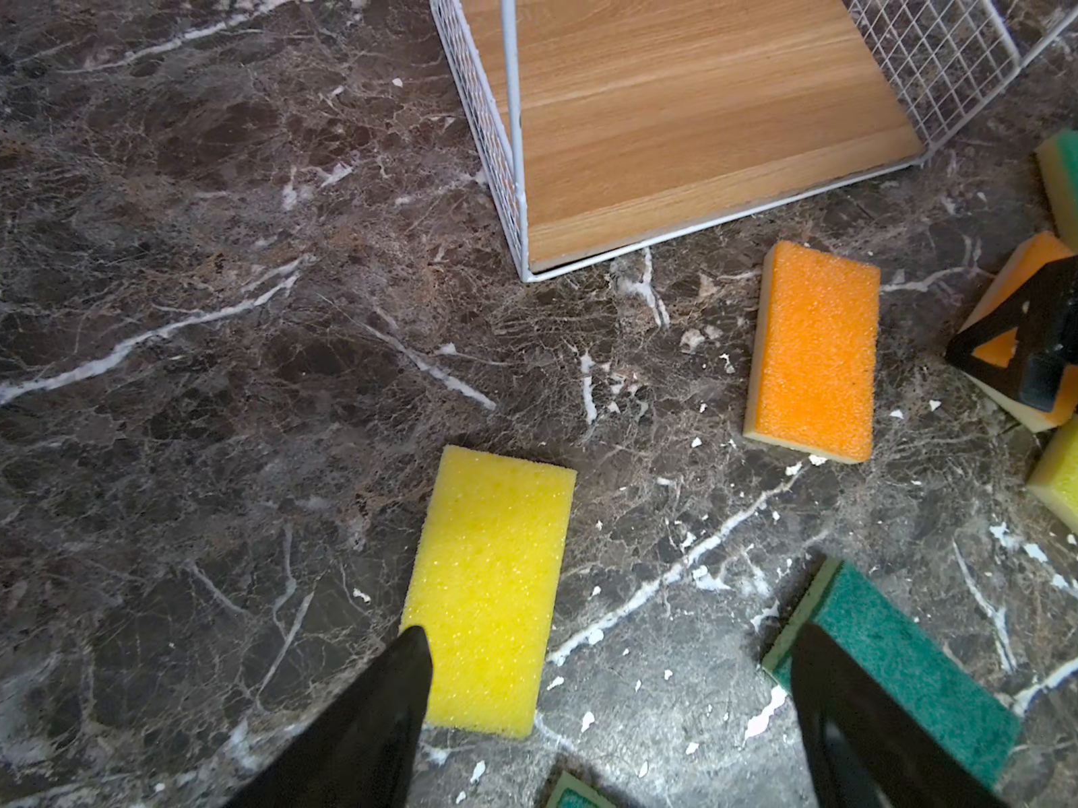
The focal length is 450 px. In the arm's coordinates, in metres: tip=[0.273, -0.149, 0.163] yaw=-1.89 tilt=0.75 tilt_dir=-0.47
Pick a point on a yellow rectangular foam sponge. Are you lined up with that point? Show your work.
Yellow rectangular foam sponge: at (488, 565)
Going straight down, the gripper lands at: (564, 577)
Error right in the image: about -0.038 m
Error up in the image: about 0.007 m
Image right, in the arm's axes = (cos(yaw), sin(yaw)) = (cos(-1.89), sin(-1.89)) = (-0.314, -0.949)
Image up, in the arm's axes = (-sin(yaw), cos(yaw)) = (0.949, -0.314)
Move = error right * image right + error up * image up = -0.038 * (-0.314, -0.949) + 0.007 * (0.949, -0.314) = (0.019, 0.034) m
Goal = tip + move = (0.273, -0.149) + (0.019, 0.034) = (0.292, -0.115) m
Length of the move = sqrt(0.019^2 + 0.034^2) = 0.039 m
Lined up (within 0.02 m)? 0.039 >= 0.02, so no
